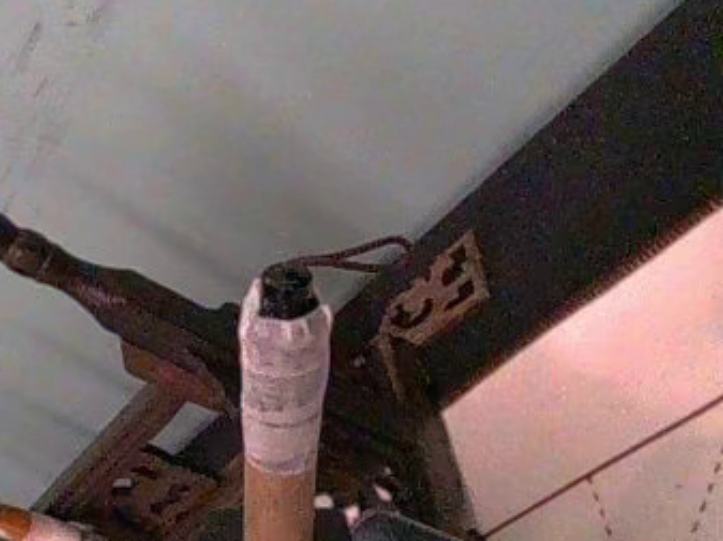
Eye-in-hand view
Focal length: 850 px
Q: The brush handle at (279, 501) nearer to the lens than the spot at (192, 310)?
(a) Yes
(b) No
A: (a) Yes
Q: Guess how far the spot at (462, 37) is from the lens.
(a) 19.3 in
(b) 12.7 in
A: (b) 12.7 in
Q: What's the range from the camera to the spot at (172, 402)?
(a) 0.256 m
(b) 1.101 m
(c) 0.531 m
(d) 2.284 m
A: (a) 0.256 m
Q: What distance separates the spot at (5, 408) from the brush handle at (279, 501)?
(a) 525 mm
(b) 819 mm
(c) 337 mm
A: (c) 337 mm
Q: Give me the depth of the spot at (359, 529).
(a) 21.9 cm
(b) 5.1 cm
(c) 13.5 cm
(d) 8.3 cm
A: (a) 21.9 cm
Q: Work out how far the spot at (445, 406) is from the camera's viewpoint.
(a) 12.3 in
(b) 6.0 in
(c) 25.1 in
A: (a) 12.3 in
